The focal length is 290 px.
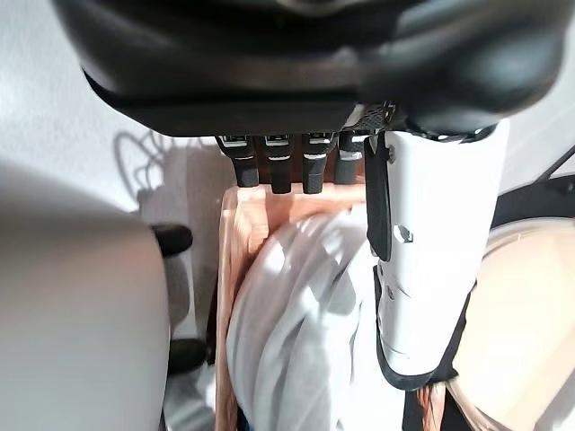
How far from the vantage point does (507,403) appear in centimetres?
30.7
